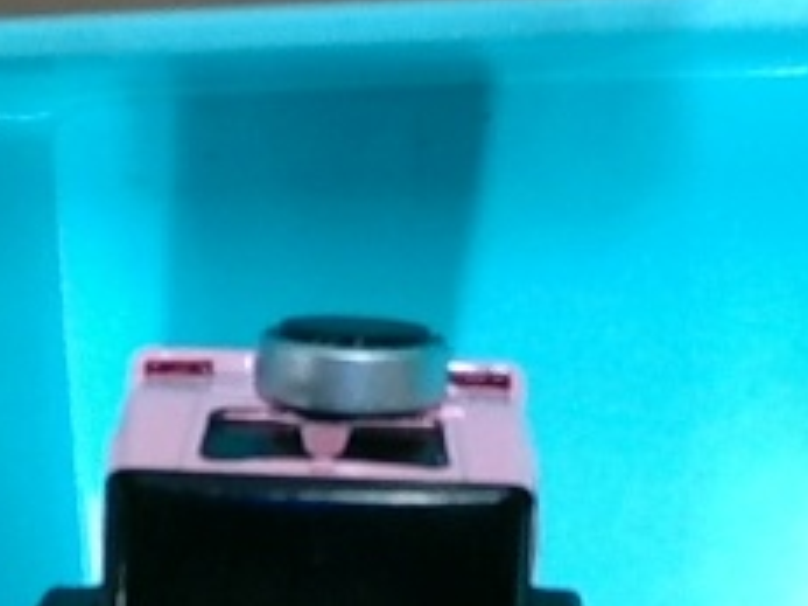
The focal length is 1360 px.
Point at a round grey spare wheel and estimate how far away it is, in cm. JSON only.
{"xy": [351, 366], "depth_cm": 15.2}
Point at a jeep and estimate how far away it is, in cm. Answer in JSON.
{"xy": [323, 443], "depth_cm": 14.9}
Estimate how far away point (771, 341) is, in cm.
23.2
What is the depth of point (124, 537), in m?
0.145
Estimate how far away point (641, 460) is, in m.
0.238
